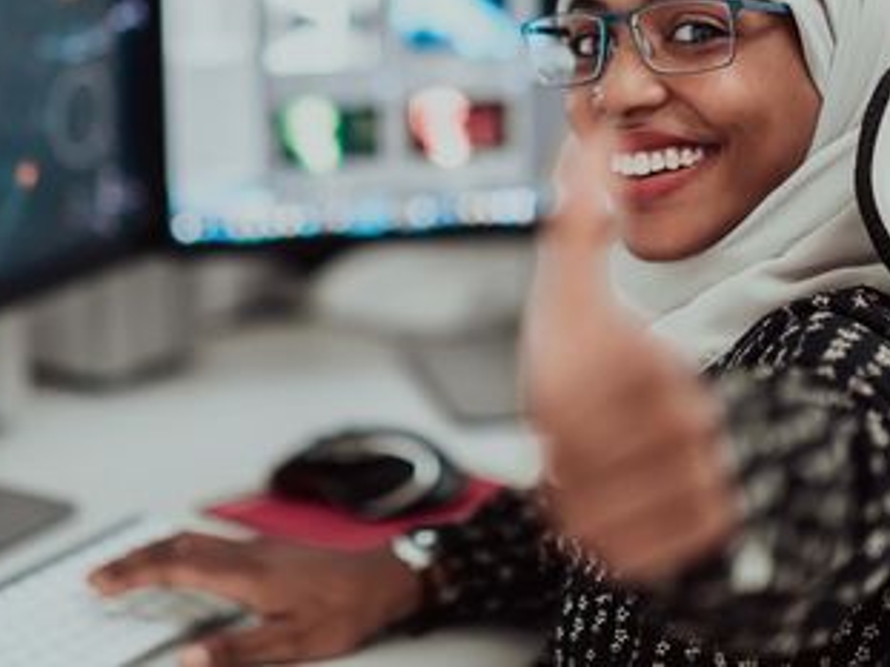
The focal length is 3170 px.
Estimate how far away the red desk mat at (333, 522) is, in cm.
198.4
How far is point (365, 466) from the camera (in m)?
1.992
